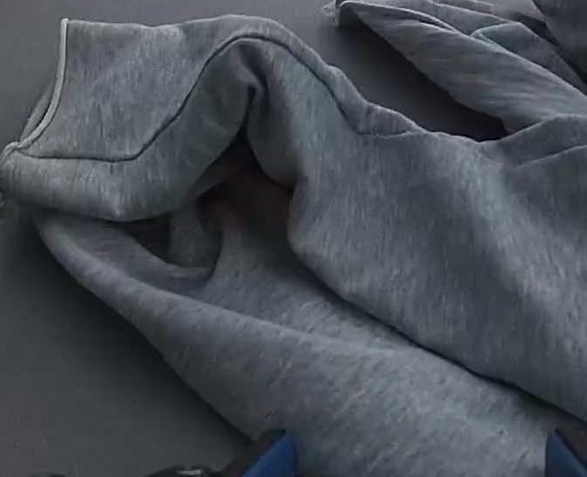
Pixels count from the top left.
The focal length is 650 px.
### What's the depth to the point at (417,90)?
28.2 cm

### Between the point at (290,136) and the point at (341,40), which is nearer the lens?
The point at (290,136)

### distance camera the point at (270,217)
21.8 cm

### In this photo, does the point at (44,385) lie less than 40 cm from the point the shot was taken from? Return a boolean.
True

### The point at (192,397) is how far from the camera?
19.2 cm

### Quick one: depth of the point at (298,328)?
19.5 cm

